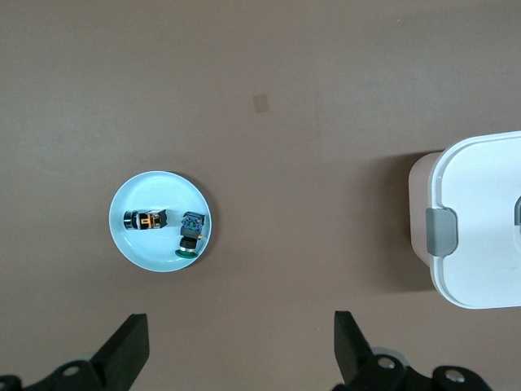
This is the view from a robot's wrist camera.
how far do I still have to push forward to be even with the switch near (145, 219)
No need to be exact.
Roughly 38 cm

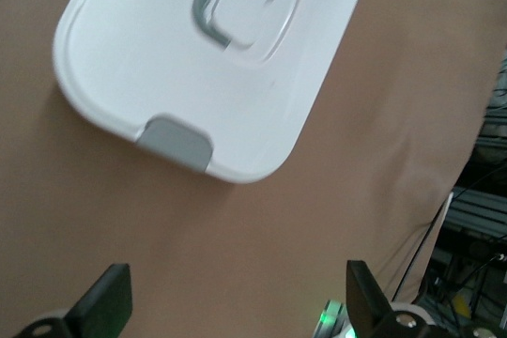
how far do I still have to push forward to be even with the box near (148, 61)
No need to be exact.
Roughly 14 cm

